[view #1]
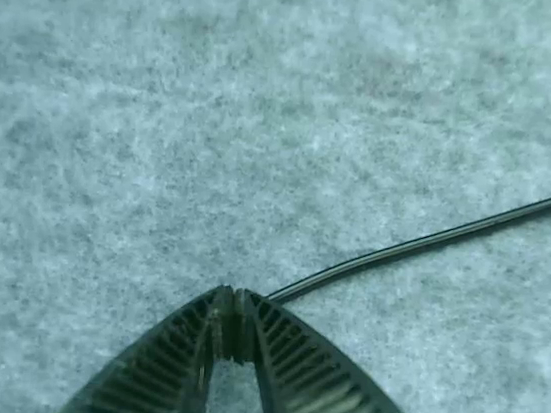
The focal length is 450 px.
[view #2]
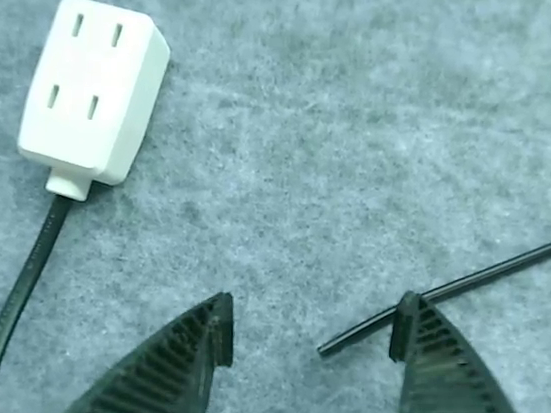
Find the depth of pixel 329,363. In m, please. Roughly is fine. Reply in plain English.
Depth: 0.13 m.
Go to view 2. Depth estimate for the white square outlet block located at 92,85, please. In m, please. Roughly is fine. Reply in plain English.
Its depth is about 0.13 m.
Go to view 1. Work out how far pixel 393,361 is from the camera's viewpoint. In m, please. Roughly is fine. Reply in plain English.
I'd say 0.12 m.
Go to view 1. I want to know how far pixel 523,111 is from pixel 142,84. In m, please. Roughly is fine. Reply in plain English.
The distance is about 0.11 m.
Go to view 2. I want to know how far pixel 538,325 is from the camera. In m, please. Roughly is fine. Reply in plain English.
Around 0.13 m.
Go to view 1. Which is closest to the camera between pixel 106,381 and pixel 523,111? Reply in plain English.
Closer: pixel 106,381
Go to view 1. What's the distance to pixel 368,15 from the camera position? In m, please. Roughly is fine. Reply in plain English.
0.13 m.
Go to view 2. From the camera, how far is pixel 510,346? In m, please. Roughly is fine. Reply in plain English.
I'd estimate 0.13 m.
